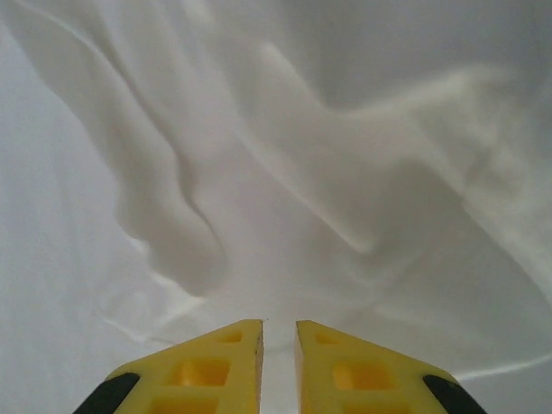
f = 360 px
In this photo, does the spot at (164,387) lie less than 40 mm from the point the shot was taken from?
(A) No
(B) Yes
(A) No
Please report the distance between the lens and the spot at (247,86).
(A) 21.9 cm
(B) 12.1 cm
(B) 12.1 cm
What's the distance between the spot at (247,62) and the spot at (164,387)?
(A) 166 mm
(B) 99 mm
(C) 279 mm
(B) 99 mm
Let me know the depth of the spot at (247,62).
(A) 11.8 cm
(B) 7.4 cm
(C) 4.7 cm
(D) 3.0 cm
(A) 11.8 cm
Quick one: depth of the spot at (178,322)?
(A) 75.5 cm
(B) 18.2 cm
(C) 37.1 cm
(B) 18.2 cm
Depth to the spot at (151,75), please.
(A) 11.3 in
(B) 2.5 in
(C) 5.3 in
(C) 5.3 in
